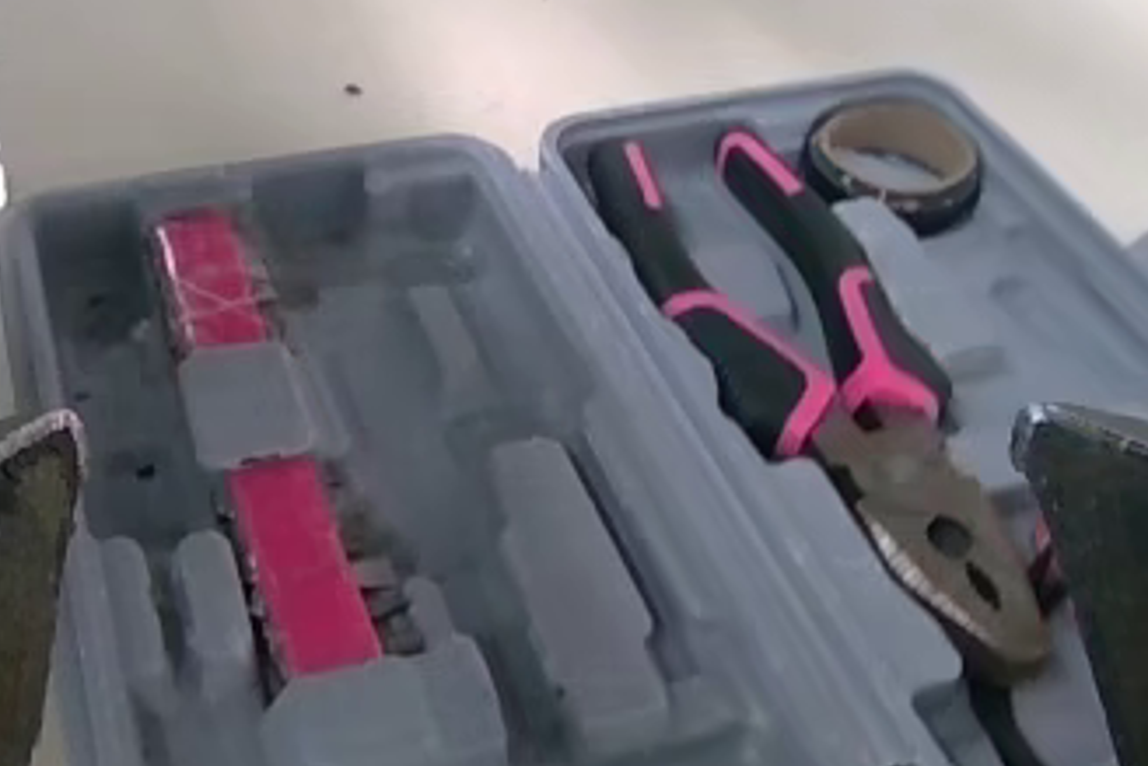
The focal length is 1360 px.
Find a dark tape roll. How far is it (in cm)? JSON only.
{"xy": [904, 127], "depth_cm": 34.5}
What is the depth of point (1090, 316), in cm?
31.0
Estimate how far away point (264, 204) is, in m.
0.307
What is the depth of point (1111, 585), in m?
0.090
